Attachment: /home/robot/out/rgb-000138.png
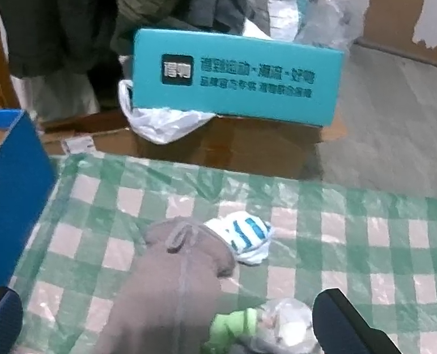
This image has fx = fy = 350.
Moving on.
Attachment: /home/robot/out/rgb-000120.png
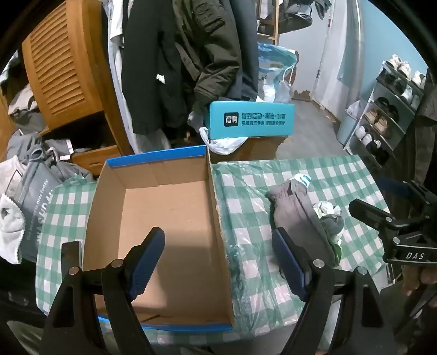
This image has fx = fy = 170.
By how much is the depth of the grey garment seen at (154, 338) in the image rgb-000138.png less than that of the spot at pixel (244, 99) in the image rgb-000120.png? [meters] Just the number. 0.317
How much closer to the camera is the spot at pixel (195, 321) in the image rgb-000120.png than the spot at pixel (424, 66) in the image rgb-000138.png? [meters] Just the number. 1.303
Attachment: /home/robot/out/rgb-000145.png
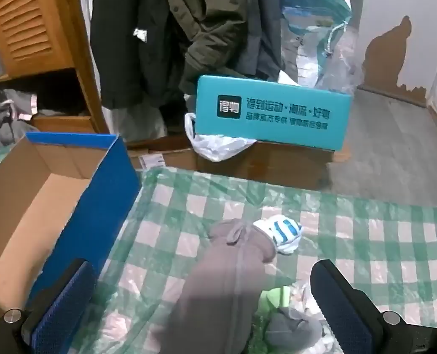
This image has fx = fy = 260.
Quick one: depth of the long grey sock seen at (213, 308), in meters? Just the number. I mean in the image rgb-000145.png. 0.243
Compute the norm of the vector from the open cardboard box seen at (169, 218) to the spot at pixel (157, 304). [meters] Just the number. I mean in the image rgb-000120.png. 0.188
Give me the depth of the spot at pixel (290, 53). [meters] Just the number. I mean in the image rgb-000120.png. 0.409
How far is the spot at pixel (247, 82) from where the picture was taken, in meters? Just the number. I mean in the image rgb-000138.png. 0.553
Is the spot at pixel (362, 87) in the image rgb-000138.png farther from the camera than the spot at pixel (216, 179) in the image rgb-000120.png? yes
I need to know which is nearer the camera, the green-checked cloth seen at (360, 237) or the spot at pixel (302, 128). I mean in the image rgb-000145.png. green-checked cloth seen at (360, 237)
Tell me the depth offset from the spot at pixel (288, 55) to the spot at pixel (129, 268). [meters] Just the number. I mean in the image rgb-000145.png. -0.210
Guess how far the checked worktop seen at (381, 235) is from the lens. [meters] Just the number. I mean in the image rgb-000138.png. 0.382
